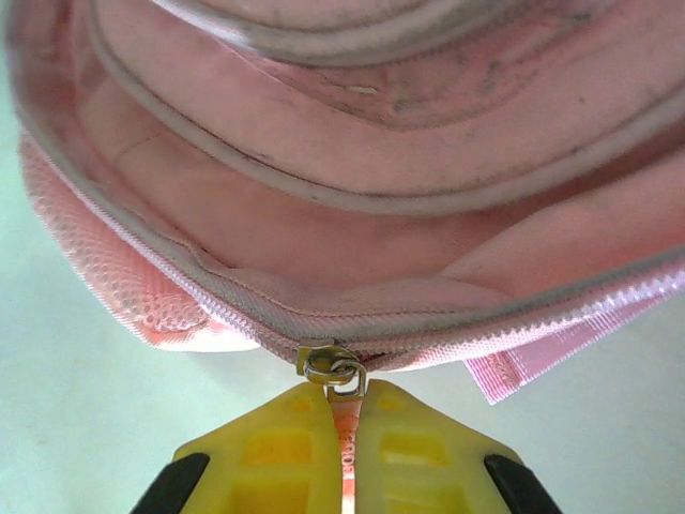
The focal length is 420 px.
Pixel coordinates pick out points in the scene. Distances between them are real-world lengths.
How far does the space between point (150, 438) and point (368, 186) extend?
6.70 inches

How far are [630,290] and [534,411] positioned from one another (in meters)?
0.069

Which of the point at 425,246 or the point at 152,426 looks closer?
the point at 425,246

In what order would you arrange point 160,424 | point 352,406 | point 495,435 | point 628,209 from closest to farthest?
point 352,406, point 628,209, point 495,435, point 160,424

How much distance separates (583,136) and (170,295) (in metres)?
0.136

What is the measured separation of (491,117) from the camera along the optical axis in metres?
0.137

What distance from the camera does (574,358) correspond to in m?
0.139

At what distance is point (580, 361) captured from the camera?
138 mm

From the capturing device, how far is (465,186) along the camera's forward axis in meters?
0.136

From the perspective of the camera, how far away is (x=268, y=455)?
0.072 metres

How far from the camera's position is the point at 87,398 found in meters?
0.231

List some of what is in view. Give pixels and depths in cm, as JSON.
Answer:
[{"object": "metal slider", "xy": [331, 366], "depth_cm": 8.8}]

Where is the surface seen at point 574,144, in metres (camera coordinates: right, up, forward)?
(0.072, 0.034, 0.128)

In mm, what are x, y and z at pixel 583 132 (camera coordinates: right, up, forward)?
(75, 38, 127)

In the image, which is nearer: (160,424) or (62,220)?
(62,220)

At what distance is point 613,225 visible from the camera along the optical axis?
0.113m

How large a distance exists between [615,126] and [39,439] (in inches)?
12.73

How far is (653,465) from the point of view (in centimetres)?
12.7
